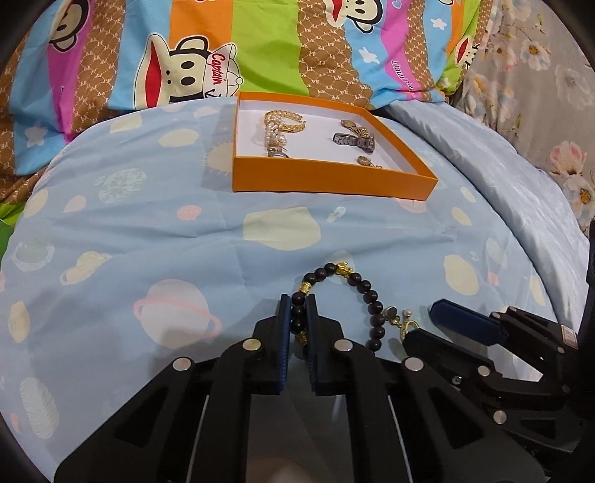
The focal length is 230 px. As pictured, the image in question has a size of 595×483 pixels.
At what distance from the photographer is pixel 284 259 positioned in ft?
0.472

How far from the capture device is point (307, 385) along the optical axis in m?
0.099

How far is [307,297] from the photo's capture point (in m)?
0.115

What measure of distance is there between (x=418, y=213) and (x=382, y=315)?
0.128 m

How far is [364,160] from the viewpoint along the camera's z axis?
0.251 m

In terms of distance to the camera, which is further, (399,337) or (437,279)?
(437,279)

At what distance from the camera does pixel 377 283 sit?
146mm

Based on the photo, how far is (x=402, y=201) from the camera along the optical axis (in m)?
0.212

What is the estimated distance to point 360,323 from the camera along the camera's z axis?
0.126 metres

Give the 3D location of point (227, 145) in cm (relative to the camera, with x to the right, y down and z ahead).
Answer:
(-7.4, -10.2, 22.0)

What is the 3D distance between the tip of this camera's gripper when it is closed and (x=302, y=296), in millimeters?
7

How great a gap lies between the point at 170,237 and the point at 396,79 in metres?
0.656

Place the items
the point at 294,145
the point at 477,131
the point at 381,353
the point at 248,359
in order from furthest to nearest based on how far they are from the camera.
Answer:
the point at 477,131
the point at 294,145
the point at 381,353
the point at 248,359

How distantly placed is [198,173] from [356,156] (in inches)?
7.12

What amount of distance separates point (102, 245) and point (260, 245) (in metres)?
0.119

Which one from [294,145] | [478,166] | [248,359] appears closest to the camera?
[248,359]

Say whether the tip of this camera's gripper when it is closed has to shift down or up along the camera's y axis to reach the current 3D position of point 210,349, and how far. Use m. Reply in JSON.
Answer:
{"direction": "down", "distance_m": 0.020}

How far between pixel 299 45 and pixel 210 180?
1.338ft

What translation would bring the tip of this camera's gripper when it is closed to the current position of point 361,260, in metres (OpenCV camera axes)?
(0.045, -0.021, 0.024)

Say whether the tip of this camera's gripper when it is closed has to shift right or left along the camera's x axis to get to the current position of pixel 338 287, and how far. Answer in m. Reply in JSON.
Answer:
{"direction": "right", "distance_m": 0.026}

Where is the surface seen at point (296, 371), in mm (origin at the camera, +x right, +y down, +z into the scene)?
(-1, 66, 103)

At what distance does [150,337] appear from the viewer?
0.315 feet

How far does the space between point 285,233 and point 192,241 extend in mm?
63

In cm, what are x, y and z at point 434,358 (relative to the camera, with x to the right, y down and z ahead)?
(6.9, 5.9, 8.8)

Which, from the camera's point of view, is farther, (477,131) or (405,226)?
(477,131)

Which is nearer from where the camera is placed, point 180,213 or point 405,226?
point 180,213

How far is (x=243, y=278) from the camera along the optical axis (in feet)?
0.430
